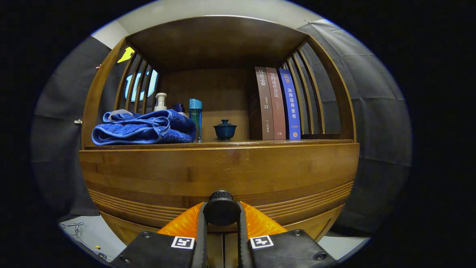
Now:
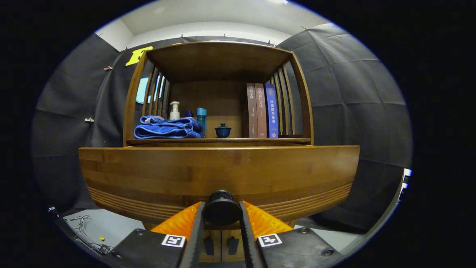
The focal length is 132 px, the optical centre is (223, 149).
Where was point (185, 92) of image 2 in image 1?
[177, 84]
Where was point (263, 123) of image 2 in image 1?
[280, 118]
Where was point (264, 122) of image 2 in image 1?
[281, 116]
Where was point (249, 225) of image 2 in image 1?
on the gripper
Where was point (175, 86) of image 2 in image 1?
[164, 77]
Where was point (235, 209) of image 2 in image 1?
on the gripper
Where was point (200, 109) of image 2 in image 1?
[192, 101]
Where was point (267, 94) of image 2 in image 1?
[283, 81]
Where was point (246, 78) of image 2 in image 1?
[252, 65]
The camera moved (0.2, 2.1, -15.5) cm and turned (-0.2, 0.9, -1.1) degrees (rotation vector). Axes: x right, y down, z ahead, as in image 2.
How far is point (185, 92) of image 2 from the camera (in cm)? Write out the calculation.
In image 1: (177, 84)
Lens distortion: too large to triangulate
Estimated depth ≈ 63.7 cm
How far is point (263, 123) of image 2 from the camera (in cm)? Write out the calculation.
In image 1: (280, 118)
Lens distortion: too large to triangulate
Estimated depth ≈ 50.3 cm
